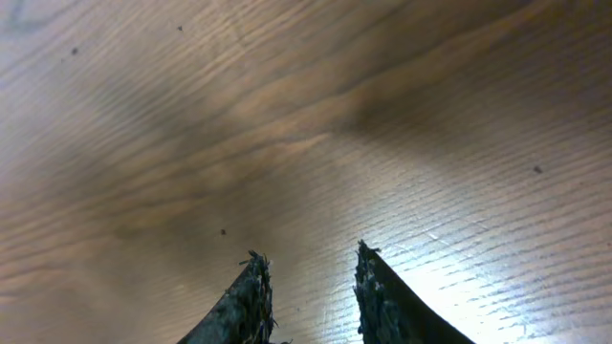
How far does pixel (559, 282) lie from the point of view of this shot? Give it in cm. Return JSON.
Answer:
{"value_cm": 15.9}
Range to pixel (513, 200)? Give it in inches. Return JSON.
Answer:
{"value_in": 6.5}
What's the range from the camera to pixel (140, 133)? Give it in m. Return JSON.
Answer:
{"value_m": 0.252}
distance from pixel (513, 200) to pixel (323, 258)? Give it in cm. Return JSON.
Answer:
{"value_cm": 11.3}
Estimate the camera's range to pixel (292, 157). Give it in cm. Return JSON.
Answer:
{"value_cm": 20.8}
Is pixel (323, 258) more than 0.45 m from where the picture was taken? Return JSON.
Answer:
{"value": false}
